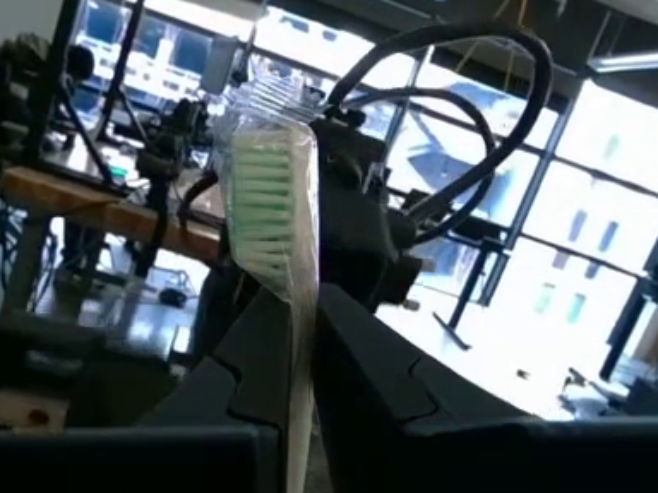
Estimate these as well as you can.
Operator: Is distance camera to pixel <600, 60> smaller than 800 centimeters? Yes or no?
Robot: yes
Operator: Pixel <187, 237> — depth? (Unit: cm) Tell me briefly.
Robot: Around 131 centimeters.
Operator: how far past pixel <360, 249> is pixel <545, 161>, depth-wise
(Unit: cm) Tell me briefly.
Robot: About 447 centimeters.
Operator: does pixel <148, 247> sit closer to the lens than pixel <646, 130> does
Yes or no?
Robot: yes
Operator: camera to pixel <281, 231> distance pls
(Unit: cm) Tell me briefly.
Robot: Roughly 10 centimeters from the viewpoint.
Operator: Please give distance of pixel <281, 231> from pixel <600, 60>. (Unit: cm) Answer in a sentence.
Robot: My estimate is 505 centimeters.
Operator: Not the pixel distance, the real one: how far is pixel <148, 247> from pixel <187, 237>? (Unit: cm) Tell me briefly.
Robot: 10 centimeters
